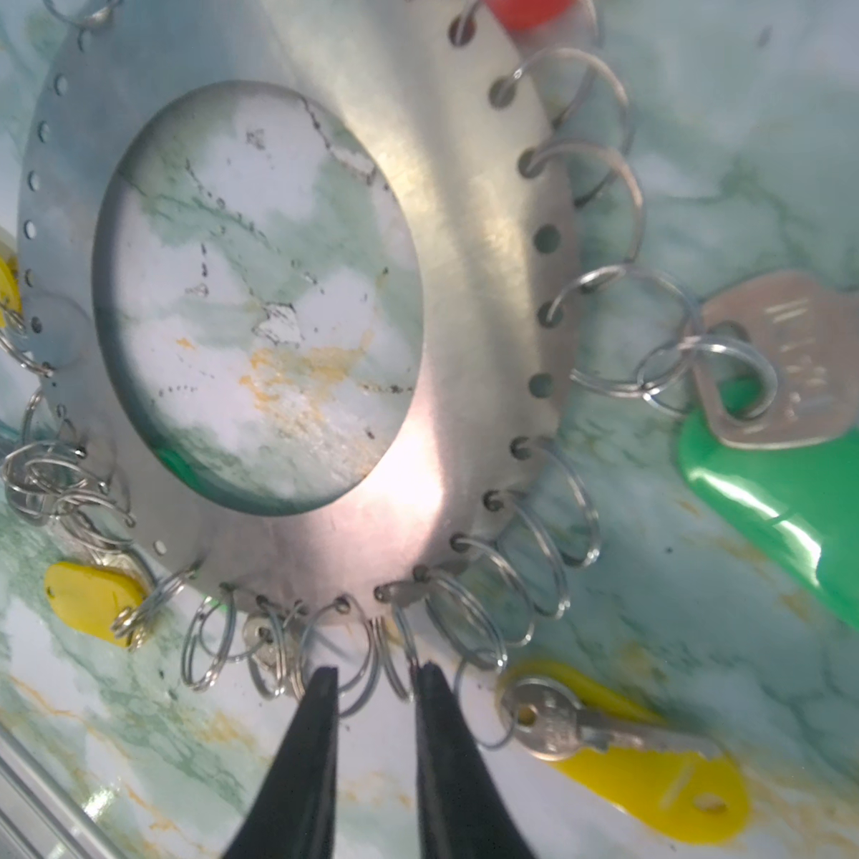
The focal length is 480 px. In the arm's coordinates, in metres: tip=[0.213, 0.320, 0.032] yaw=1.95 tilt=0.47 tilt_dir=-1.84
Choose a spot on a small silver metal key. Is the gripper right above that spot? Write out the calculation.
Small silver metal key: pixel (833, 341)
Going straight down, the gripper lands at: (398, 635)
Offset right in the image ≈ 0.069 m
Offset up in the image ≈ 0.065 m
Image right, in the arm's axes = (cos(yaw), sin(yaw)) = (cos(1.95), sin(1.95)) = (-0.370, 0.929)
Image up, in the arm's axes = (-sin(yaw), cos(yaw)) = (-0.929, -0.370)
Move = offset right * image right + offset up * image up = 0.069 * (-0.370, 0.929) + 0.065 * (-0.929, -0.370) = (-0.086, 0.040) m
New position = tip + move = (0.213, 0.320) + (-0.086, 0.040) = (0.127, 0.360) m
Distance to move = sqrt((-0.086)^2 + 0.040^2) = 0.095 m
Lined up (within 0.02 m)? 0.095 >= 0.02, so no
